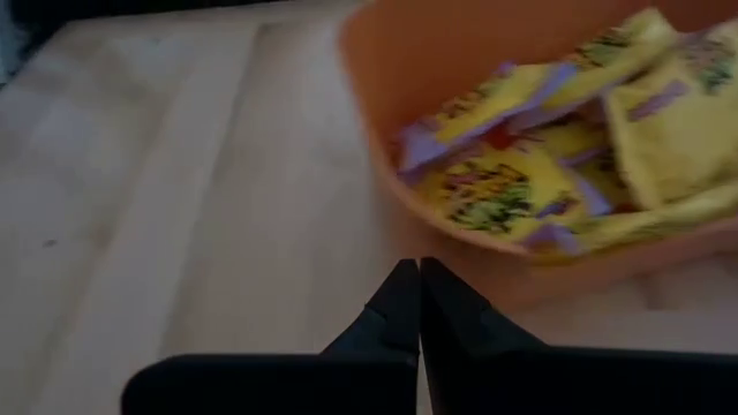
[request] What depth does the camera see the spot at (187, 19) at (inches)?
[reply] 14.2in
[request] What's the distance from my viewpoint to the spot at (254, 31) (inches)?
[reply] 13.3in
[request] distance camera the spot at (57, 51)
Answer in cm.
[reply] 33.8cm
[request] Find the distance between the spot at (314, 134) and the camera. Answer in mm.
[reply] 243mm
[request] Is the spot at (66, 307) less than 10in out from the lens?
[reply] yep
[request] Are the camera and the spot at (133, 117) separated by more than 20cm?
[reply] yep
